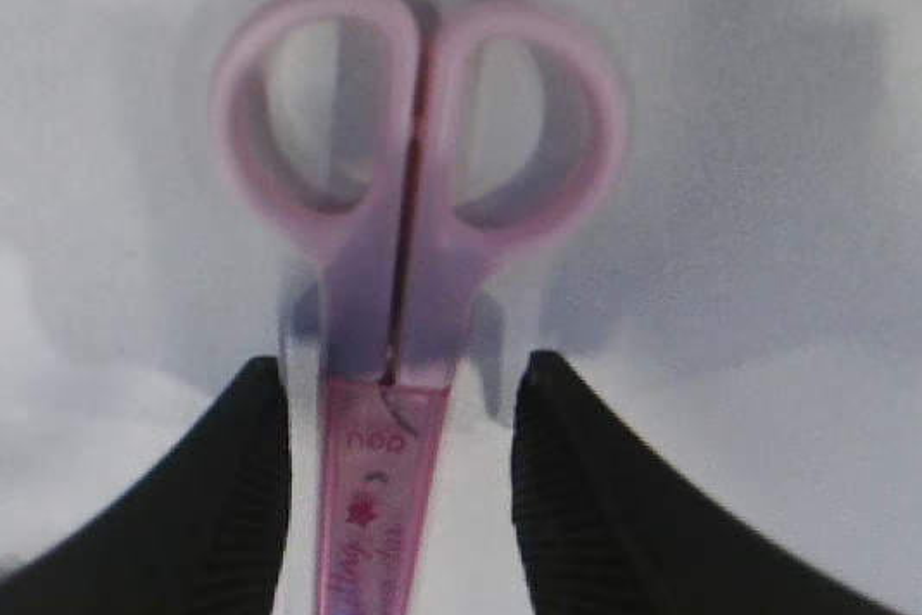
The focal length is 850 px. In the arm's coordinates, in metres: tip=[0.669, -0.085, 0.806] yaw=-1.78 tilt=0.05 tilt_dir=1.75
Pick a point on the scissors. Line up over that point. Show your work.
Scissors: at (403, 263)
Going straight down, the gripper lands at: (395, 378)
Offset right in the picture ≈ 0.002 m
Offset up in the picture ≈ 0.017 m
Picture right, in the arm's axes = (cos(yaw), sin(yaw)) = (cos(-1.78), sin(-1.78)) = (-0.208, -0.978)
Picture up, in the arm's axes = (-sin(yaw), cos(yaw)) = (0.978, -0.208)
Move = offset right · picture right + offset up · picture up = 0.002 · (-0.208, -0.978) + 0.017 · (0.978, -0.208) = (0.016, -0.005) m
New position = tip + move = (0.669, -0.085) + (0.016, -0.005) = (0.685, -0.090) m
Length of the move = √(0.016² + (-0.005)²) = 0.017 m
Lined up before moving (within 0.02 m)? 0.017 < 0.02, so yes
